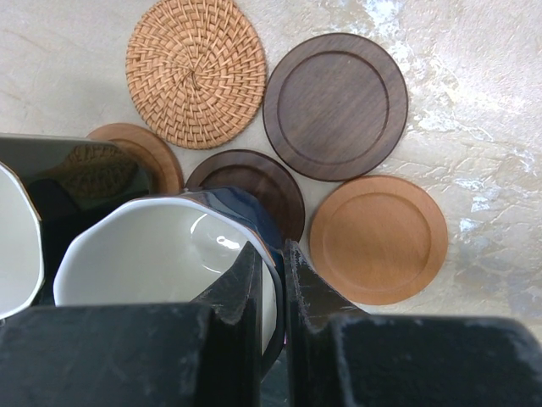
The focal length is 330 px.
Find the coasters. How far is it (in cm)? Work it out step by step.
Position in the image: (334, 106)
Endpoints: (282, 160), (388, 53)
Span in the image = √((388 − 282)² + (160 − 53)²) = 151 px
True span ≈ 9.0 cm
Distance from the camera = focal length × true span / span in the image = 330 × 9.0 / 151 = 19.7 cm
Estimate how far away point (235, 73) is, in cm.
21.4
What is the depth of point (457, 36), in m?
0.19
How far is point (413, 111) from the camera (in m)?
0.20
